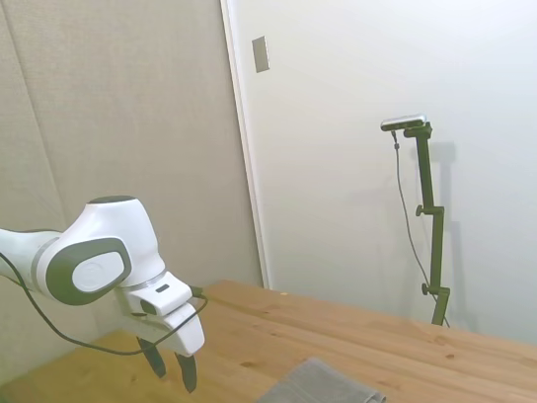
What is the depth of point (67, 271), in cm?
49.7
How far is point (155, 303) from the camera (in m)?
0.578
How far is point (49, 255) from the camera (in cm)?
51.0
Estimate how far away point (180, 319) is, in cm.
58.8
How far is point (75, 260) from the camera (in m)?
0.501
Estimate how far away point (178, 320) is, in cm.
58.6
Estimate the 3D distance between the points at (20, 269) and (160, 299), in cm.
19.9
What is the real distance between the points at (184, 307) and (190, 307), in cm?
0.9
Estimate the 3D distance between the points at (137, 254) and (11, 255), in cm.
17.1
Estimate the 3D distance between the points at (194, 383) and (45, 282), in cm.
30.5
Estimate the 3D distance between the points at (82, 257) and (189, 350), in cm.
21.0
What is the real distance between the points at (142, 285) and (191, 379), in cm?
19.4
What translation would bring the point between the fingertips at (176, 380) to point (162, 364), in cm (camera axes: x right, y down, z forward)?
-3.2, -2.2, 2.1
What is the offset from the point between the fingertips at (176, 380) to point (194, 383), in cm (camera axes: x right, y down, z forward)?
4.0, -0.5, -2.8
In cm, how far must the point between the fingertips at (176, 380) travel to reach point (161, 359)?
5.1
